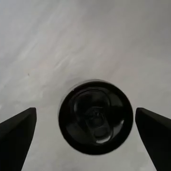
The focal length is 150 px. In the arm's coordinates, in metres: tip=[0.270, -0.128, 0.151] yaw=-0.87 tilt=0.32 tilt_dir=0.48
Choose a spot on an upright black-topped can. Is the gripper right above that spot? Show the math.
Upright black-topped can: pixel (95, 118)
Going straight down, the gripper lands at: (84, 113)
Error right in the picture ~ 0.008 m
Error up in the picture ~ -0.004 m
Picture right, in the arm's axes = (cos(yaw), sin(yaw)) = (cos(-0.87), sin(-0.87)) = (0.645, -0.764)
Picture up, in the arm's axes = (-sin(yaw), cos(yaw)) = (0.764, 0.645)
Move = error right * picture right + error up * picture up = 0.008 * (0.645, -0.764) + (-0.004) * (0.764, 0.645) = (0.002, -0.009) m
Goal = tip + move = (0.270, -0.128) + (0.002, -0.009) = (0.272, -0.137) m
Distance to move = sqrt(0.002**2 + (-0.009)**2) = 0.009 m
Lined up (within 0.02 m)? 0.009 < 0.02, so yes
